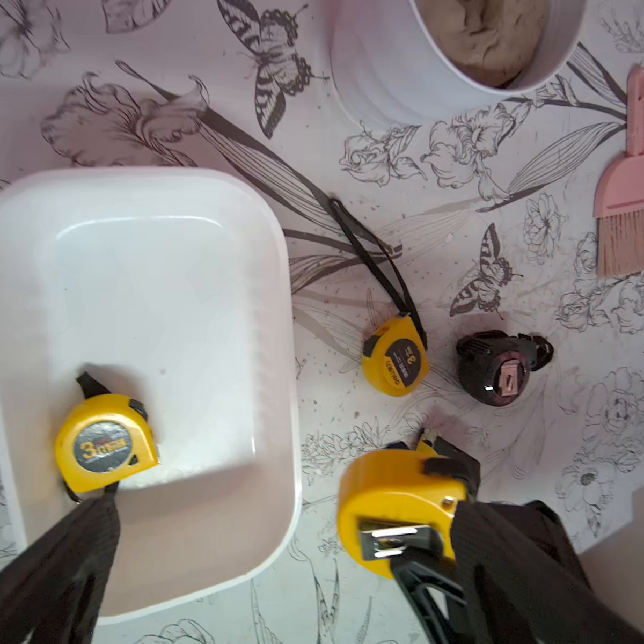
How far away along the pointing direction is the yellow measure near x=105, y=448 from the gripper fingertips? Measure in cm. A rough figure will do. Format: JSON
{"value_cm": 11}

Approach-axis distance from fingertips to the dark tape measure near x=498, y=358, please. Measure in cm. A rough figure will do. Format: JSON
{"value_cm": 21}

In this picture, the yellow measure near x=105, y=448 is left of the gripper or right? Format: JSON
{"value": "left"}

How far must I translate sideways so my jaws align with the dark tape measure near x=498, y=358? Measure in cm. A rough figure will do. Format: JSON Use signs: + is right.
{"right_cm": 18}

